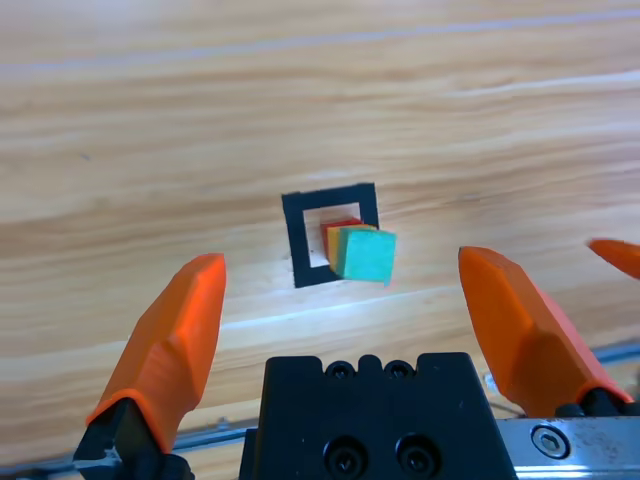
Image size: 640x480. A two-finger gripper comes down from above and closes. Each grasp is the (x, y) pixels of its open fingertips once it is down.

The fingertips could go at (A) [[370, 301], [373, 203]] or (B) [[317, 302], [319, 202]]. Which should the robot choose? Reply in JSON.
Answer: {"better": "A", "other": "slips"}

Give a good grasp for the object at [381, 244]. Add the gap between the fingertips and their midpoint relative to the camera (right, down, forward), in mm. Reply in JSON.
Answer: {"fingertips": [[325, 250], [395, 254]], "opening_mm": 63, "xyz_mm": [37, 8, 344]}

